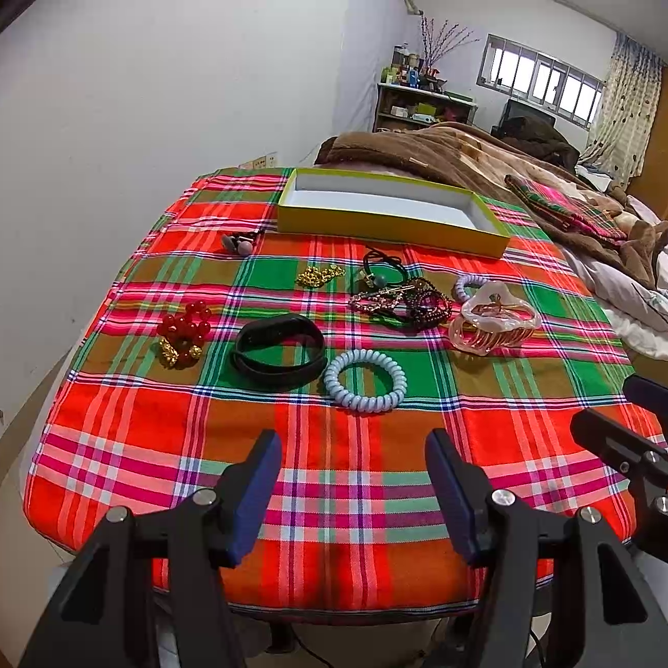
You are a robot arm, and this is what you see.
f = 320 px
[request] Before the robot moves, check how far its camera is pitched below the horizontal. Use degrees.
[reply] 47
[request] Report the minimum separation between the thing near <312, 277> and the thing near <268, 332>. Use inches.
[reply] 2.2
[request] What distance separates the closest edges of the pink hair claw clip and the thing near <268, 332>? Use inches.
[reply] 3.9
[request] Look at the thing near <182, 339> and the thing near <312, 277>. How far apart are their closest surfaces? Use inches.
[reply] 3.5
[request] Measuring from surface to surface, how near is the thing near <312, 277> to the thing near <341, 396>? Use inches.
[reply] 3.3
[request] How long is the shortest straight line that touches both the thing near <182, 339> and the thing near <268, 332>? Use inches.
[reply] 0.9
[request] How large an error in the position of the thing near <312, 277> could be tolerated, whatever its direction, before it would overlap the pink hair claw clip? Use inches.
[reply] 4.4
